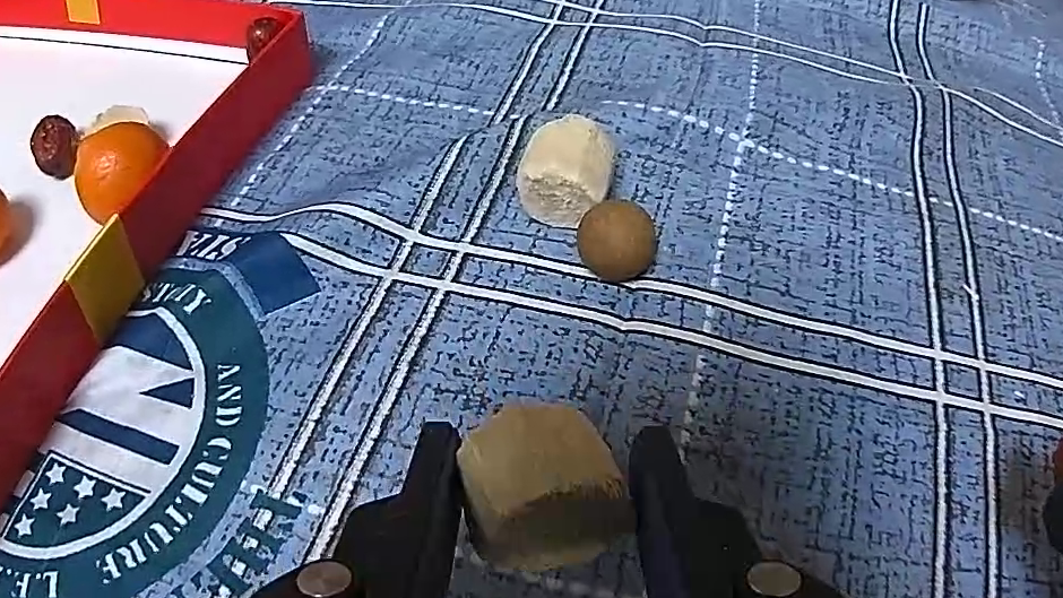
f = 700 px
Answer right or left: where is the dark brown round fruit located at (52, 139) relative to the small brown round fruit located at (618, 241) in the photo?
Answer:
Left.
can you tell me if the small brown round fruit located at (618, 241) is down or up from the dark brown round fruit located at (52, 139) in the picture?
Answer:
Down.
For grasp planning: is the width of the small brown round fruit located at (618, 241) more than 0.033 m?
Answer:
No.
